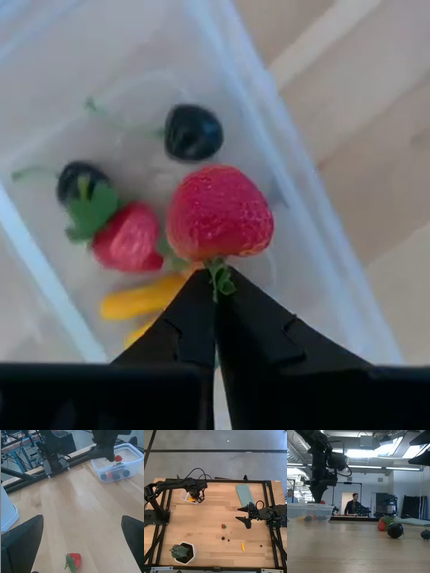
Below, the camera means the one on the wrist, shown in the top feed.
Distance of the point at (277, 181) from the lens? Round it. Answer in a sentence. Answer: As far as I can tell, the point at (277, 181) is 18 cm from the camera.
Distance of the red strawberry @ (129, 237) from the lens? Round it. Answer in a sentence. Answer: As far as I can tell, the red strawberry @ (129, 237) is 15 cm from the camera.
Distance of the point at (18, 311) from the lens? Round it. Answer in a sentence. Answer: As far as I can tell, the point at (18, 311) is 20 cm from the camera.
Distance of the point at (309, 289) from the lens? Round it. Answer in a sentence. Answer: As far as I can tell, the point at (309, 289) is 19 cm from the camera.
Distance of the point at (23, 212) from the lens? Round it. Answer in a sentence. Answer: As far as I can tell, the point at (23, 212) is 19 cm from the camera.
Distance of the point at (275, 61) from the lens? Round it. Answer in a sentence. Answer: As far as I can tell, the point at (275, 61) is 17 cm from the camera.
